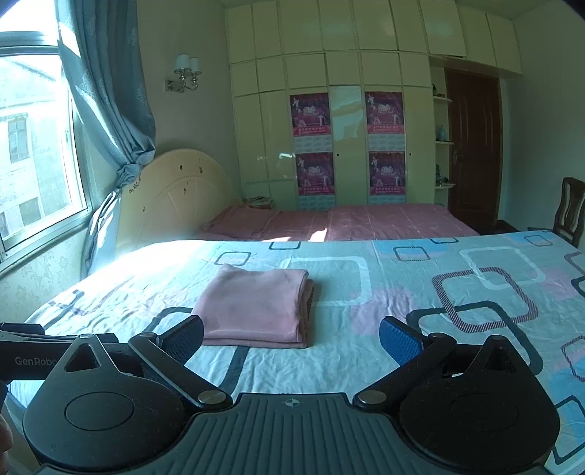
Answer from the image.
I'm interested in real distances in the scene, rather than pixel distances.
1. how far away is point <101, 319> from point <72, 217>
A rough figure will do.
0.72 m
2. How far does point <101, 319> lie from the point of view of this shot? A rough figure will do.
0.56 m
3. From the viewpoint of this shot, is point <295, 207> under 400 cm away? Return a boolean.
true
